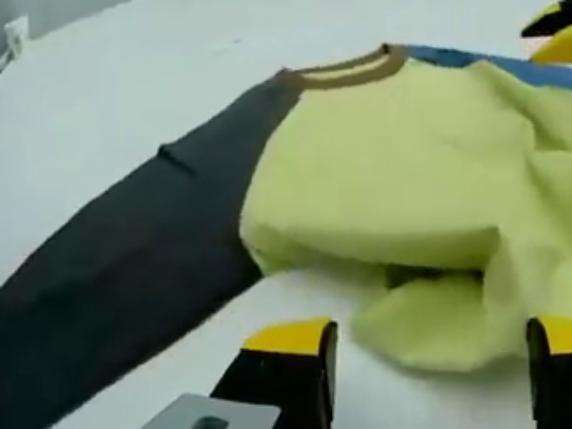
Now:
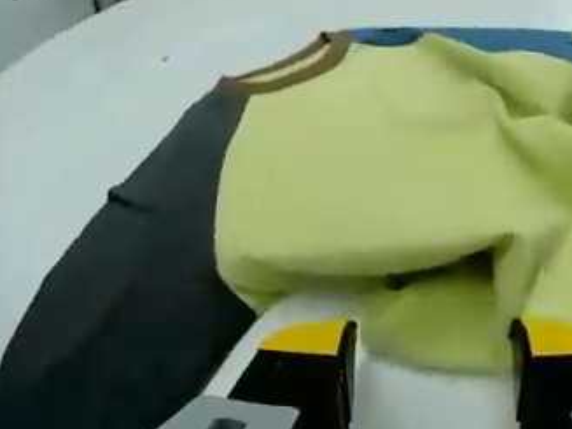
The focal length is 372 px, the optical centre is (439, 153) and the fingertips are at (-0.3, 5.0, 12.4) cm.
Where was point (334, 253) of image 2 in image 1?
[346, 234]
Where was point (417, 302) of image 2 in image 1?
[406, 303]
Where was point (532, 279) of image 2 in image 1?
[519, 298]
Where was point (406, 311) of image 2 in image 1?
[395, 310]
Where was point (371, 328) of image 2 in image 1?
[359, 322]
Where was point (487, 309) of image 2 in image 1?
[474, 318]
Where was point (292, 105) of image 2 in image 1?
[341, 104]
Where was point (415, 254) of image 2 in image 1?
[416, 249]
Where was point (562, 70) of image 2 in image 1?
out of view
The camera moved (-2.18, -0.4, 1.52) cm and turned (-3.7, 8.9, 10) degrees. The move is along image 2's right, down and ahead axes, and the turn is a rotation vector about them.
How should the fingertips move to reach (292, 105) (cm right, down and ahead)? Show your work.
Match in image 1: (341, 104)
Lens distortion: too large to triangulate
Depth by eye: about 25.8 cm
Right of the camera: about -10.8 cm
Down from the camera: about -3.5 cm
From the fingertips = (right, down, depth) - fingertips = (-10.8, -3.5, 25.8) - (-0.3, 5.0, 12.4) = (-10.5, -8.5, 13.4) cm
Is that point where the fingertips would close? no
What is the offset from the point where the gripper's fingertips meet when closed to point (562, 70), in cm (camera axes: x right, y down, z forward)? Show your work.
Match in image 1: out of view, so can't triangulate
Depth by eye: about 25.8 cm
Right of the camera: about 9.0 cm
Down from the camera: about -6.0 cm
From the fingertips = (right, down, depth) - fingertips = (9.0, -6.0, 25.8) - (-0.3, 5.0, 12.4) = (9.3, -11.0, 13.4) cm
Is that point where the fingertips would close? no
